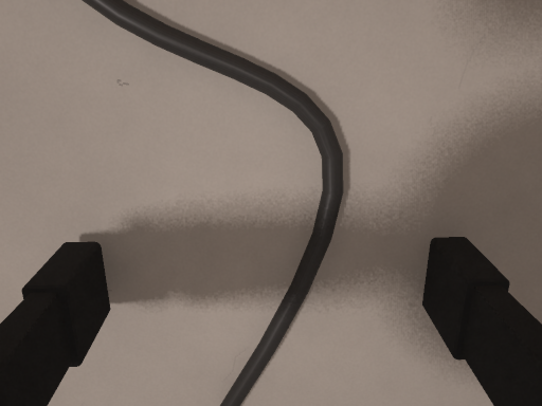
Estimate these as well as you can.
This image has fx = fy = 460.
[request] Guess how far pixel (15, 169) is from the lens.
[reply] 11.9 centimeters
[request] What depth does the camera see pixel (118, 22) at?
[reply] 10.2 centimeters
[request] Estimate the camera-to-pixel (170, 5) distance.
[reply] 10.5 centimeters
